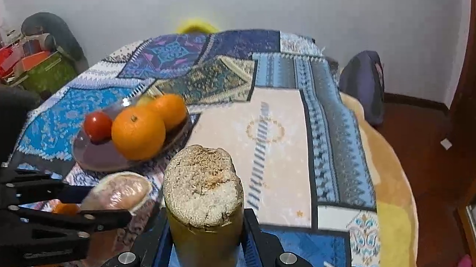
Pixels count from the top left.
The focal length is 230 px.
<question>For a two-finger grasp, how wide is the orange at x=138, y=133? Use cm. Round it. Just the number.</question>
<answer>6</answer>
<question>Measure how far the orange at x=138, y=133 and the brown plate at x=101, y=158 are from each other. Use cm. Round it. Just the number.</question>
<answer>11</answer>
